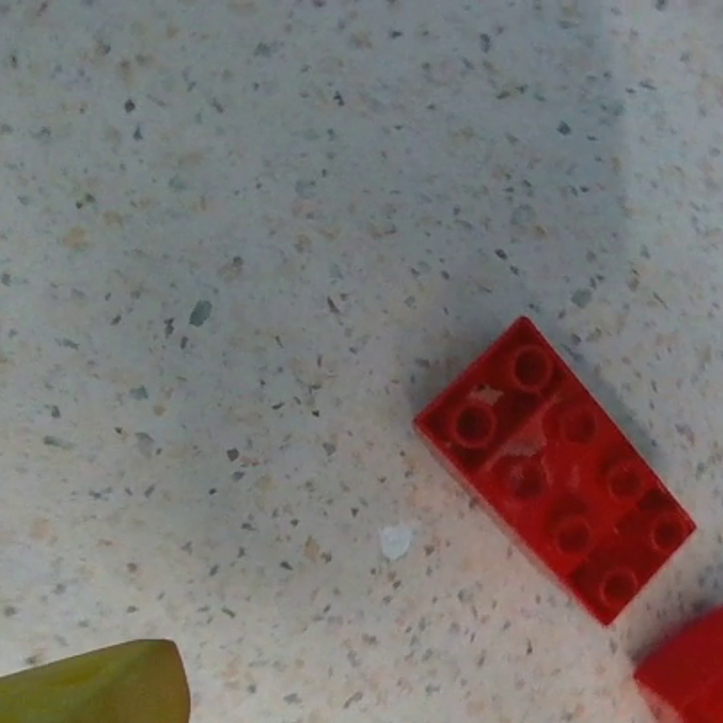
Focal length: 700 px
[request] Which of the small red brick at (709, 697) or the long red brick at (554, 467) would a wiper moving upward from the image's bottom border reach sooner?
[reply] The small red brick
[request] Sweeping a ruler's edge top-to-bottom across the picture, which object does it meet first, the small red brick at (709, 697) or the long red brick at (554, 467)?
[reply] The long red brick
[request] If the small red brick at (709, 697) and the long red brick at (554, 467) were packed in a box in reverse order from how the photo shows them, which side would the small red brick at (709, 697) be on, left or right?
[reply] Left
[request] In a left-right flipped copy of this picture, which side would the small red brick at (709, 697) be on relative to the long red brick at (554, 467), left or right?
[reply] Left
